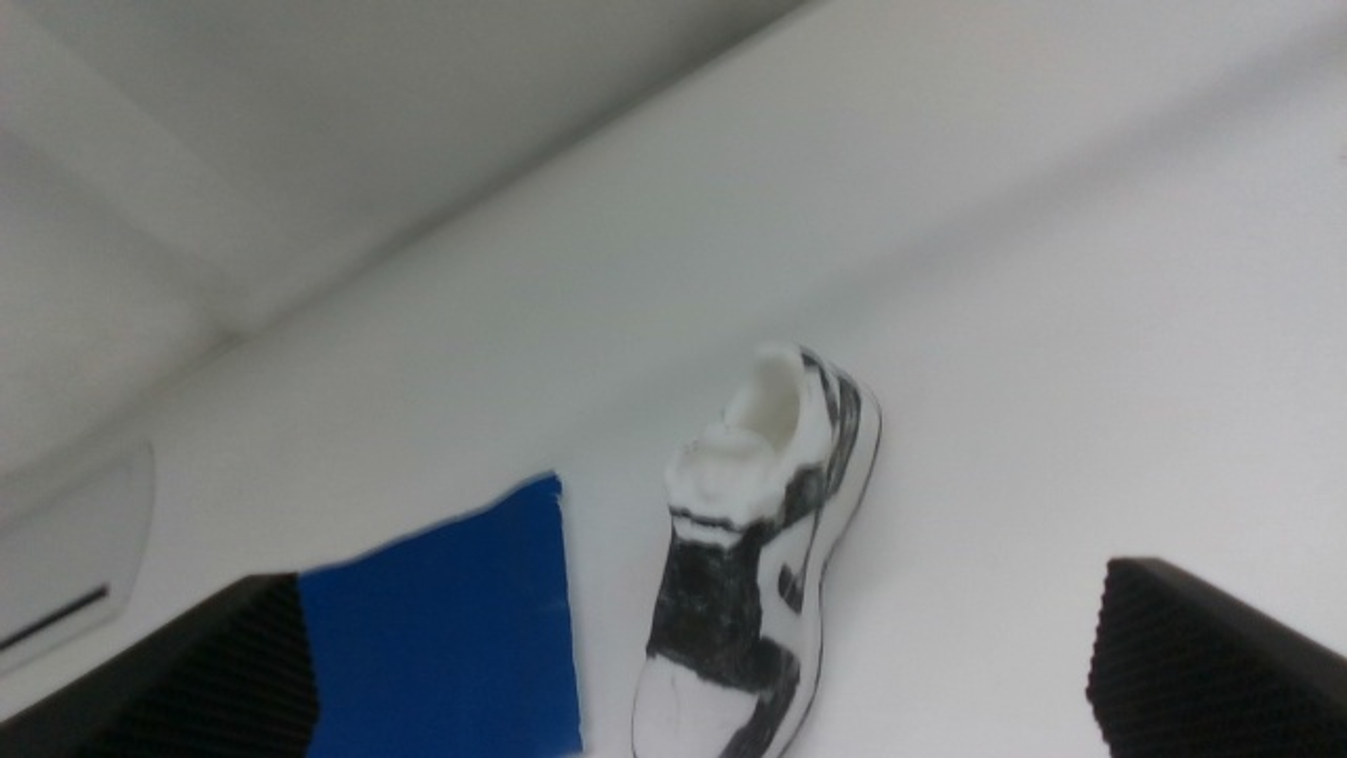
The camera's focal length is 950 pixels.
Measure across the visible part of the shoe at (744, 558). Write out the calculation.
Actual size ~ 5.7 cm
Edges: (670, 539), (824, 579)
Size in the image = sqrt((824 - 670)**2 + (579 - 539)**2) = 159 px
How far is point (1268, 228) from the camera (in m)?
0.328
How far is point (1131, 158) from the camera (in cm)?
36.8
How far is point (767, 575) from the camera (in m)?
0.305
